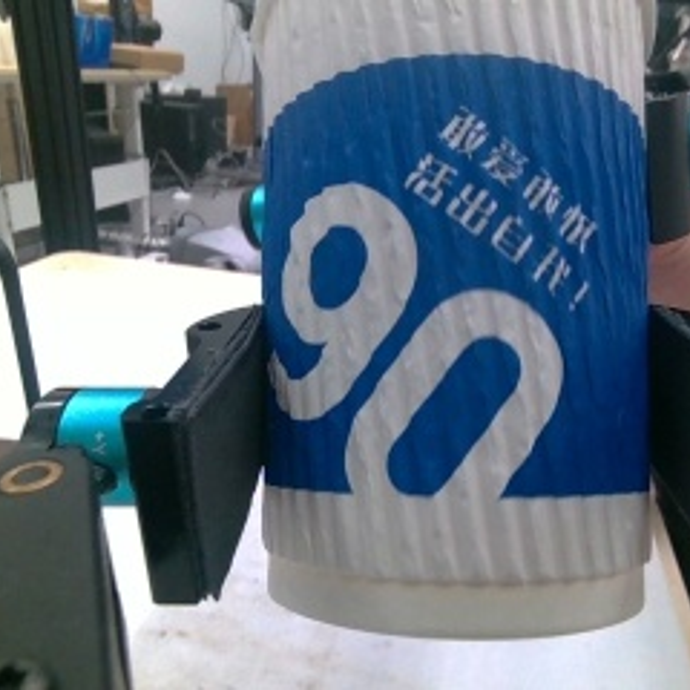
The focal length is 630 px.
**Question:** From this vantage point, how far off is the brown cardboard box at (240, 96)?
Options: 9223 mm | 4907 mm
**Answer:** 4907 mm

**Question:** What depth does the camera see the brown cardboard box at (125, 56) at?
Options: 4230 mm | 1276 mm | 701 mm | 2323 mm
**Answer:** 2323 mm

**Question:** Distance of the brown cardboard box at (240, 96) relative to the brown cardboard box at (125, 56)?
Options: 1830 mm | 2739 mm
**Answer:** 2739 mm

